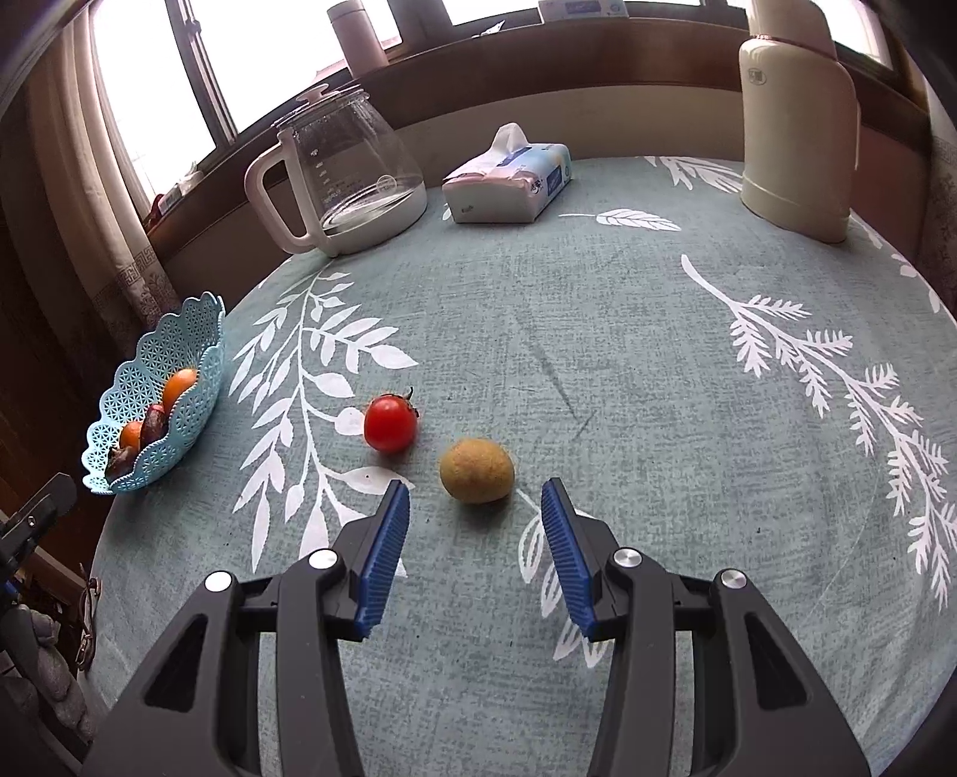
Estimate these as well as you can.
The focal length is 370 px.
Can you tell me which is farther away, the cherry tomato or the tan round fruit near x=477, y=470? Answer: The cherry tomato, by depth.
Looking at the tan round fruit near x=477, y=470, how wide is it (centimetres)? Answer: Something like 3 cm.
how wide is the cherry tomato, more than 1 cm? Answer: Yes.
